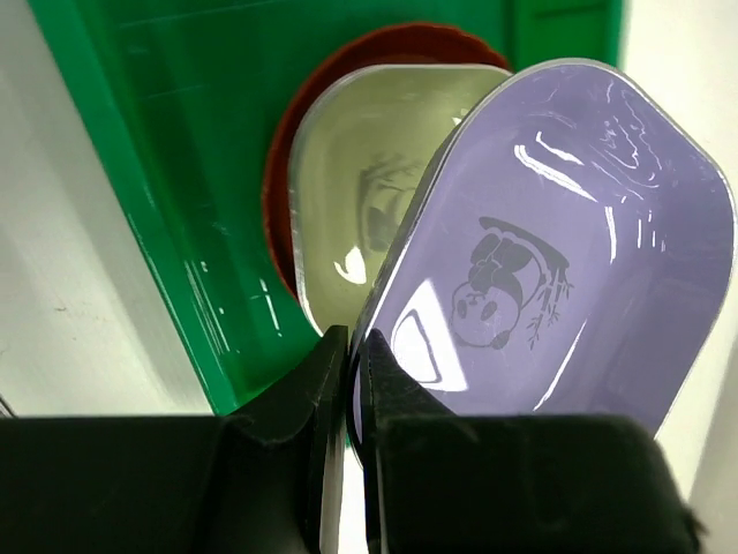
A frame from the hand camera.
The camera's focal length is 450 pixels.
[INFO] the spot at 494,109 z distance from camera: 0.140 m
[INFO] depth separation the spot at 718,362 to the spot at 710,523: 0.200 m
[INFO] camera-to-spot at 454,231 distance: 0.148 m
